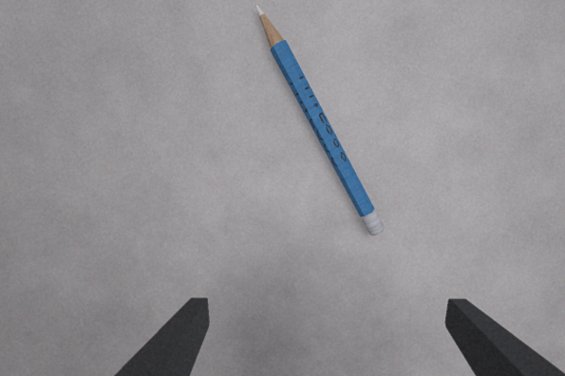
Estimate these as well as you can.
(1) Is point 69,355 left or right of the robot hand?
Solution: From what I can see, left.
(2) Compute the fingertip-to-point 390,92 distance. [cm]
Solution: About 14.2 centimeters.
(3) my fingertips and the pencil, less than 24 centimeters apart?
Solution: yes
